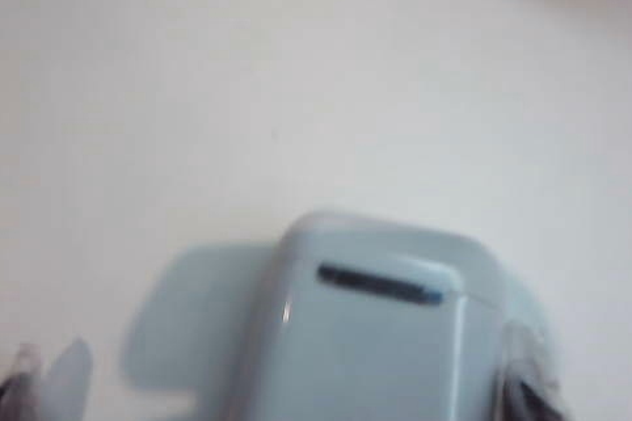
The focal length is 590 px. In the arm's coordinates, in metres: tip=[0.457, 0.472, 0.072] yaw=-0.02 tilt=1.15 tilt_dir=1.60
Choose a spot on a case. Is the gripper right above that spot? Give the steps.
Case: pixel (366, 365)
Where the gripper would land: (265, 385)
Offset right in the image: about 0.016 m
Offset up in the image: about 0.002 m
Image right, in the arm's axes = (cos(yaw), sin(yaw)) = (cos(-0.02), sin(-0.02)) = (1.000, -0.020)
Image up, in the arm's axes = (-sin(yaw), cos(yaw)) = (0.020, 1.000)
Move = offset right * image right + offset up * image up = 0.016 * (1.000, -0.020) + 0.002 * (0.020, 1.000) = (0.016, 0.002) m
Target = tip + move = (0.457, 0.472) + (0.016, 0.002) = (0.473, 0.474) m
Length of the move = sqrt(0.016^2 + 0.002^2) = 0.016 m
Lined up (within 0.02 m)? 0.016 < 0.02, so yes
